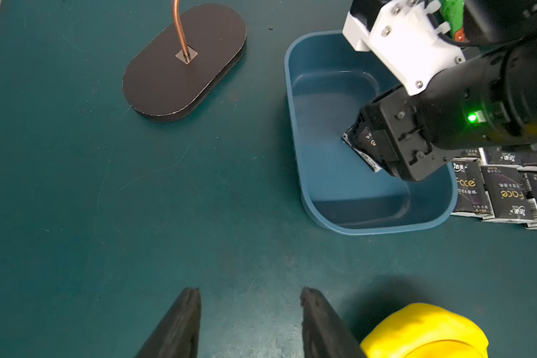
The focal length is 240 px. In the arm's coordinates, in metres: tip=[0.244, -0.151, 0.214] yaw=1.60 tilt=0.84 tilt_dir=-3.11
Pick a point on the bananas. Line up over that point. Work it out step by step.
Bananas: at (427, 344)
Going straight down, the gripper lands at: (252, 279)
Offset right in the image ≈ 0.155 m
Offset up in the image ≈ -0.049 m
Image right, in the arm's axes = (cos(yaw), sin(yaw)) = (cos(1.60), sin(1.60)) = (-0.029, 1.000)
Image up, in the arm's axes = (-sin(yaw), cos(yaw)) = (-1.000, -0.029)
Move = offset right * image right + offset up * image up = 0.155 * (-0.029, 1.000) + (-0.049) * (-1.000, -0.029) = (0.045, 0.156) m
Goal = tip + move = (0.244, -0.151) + (0.045, 0.156) = (0.289, 0.005) m
Distance to move = sqrt(0.045^2 + 0.156^2) = 0.162 m
Lined up before moving (within 0.02 m)? 0.162 >= 0.02, so no
